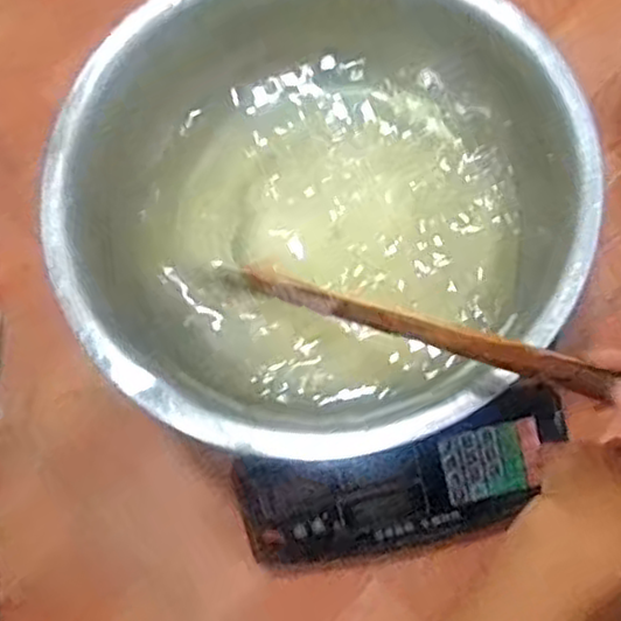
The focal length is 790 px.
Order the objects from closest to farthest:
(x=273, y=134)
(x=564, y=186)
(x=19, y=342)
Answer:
1. (x=564, y=186)
2. (x=273, y=134)
3. (x=19, y=342)

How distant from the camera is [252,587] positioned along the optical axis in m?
0.823

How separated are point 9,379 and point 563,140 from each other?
2.074ft

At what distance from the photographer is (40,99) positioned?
39.88 inches

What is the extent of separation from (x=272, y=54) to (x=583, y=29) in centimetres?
38.2

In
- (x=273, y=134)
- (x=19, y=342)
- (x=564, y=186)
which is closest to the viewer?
(x=564, y=186)

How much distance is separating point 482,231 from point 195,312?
0.284 metres

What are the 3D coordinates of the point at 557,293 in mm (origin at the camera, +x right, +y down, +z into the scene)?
(202, -14, 627)

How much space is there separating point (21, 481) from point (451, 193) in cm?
53.6

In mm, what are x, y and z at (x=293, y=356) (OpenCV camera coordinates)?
(-14, 41, 725)

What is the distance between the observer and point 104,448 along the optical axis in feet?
2.845

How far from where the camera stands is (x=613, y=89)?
2.912 ft

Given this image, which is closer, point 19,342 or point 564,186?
point 564,186

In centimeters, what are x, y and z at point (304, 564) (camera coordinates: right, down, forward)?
(-0.4, 24.1, 76.9)

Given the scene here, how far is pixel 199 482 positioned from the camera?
84.9cm

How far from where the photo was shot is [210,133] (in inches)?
31.94

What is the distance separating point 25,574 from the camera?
837 millimetres

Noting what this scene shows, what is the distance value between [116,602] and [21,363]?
0.275 m

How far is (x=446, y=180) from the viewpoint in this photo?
0.769 m

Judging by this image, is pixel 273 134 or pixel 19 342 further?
pixel 19 342

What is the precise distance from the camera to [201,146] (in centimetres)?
80.9

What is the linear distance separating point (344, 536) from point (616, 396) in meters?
0.384
